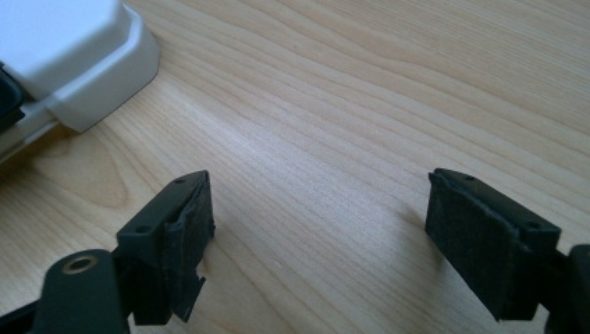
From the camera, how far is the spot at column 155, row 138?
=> 12.6 centimetres.
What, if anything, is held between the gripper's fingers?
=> Nothing
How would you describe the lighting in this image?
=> Soft and fairly dim, with a pale sheen
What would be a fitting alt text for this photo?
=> Two black gripper fingers are spread open above a light wood-grain surface, with part of a white object in the upper left corner.
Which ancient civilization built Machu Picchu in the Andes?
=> Machu Picchu was built by the Inca civilization.
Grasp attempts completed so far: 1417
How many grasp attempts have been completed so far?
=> 1417 grasp attempts
